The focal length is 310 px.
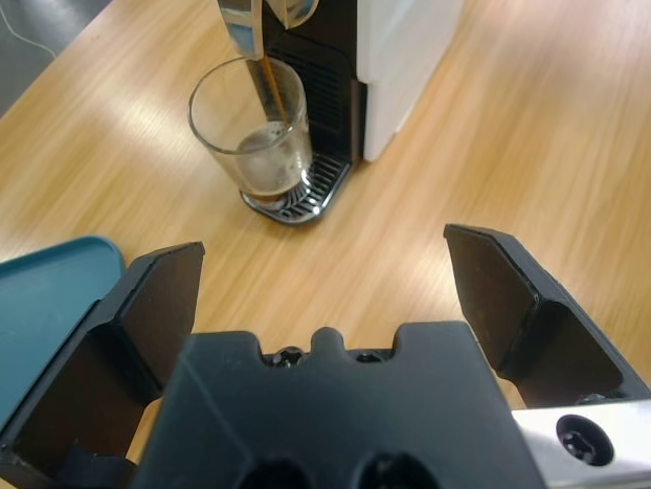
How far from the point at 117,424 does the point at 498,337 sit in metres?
0.100

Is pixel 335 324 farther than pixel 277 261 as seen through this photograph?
No

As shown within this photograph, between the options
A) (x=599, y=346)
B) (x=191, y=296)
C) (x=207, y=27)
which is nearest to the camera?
(x=599, y=346)

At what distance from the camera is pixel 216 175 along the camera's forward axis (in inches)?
12.09

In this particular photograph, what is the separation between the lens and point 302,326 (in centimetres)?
25.0

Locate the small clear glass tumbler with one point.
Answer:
(252,133)

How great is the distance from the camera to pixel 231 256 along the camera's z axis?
0.909 feet

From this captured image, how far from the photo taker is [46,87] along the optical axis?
37.1cm

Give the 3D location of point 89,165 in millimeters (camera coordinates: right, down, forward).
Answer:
(-242, -80, 326)

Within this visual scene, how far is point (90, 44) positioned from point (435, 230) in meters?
0.461

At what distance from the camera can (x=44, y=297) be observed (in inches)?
11.01

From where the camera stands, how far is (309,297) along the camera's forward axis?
0.258 m

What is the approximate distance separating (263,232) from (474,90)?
24.9 centimetres

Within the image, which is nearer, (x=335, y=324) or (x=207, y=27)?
(x=335, y=324)

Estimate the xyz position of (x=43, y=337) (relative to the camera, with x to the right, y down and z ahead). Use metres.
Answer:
(-0.246, 0.081, 0.267)

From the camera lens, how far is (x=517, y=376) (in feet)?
0.269

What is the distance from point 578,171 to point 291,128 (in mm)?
258

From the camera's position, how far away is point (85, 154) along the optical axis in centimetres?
33.1
